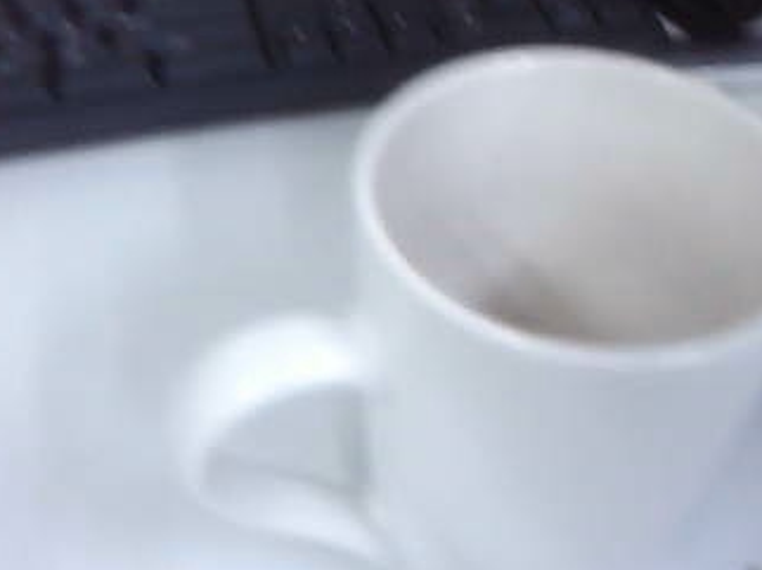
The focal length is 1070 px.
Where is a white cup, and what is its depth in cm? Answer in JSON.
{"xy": [590, 355], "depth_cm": 16.4}
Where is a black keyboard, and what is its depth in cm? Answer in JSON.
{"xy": [24, 27], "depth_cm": 38.5}
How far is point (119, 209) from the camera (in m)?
0.35
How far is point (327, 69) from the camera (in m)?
0.38
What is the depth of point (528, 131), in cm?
22.8
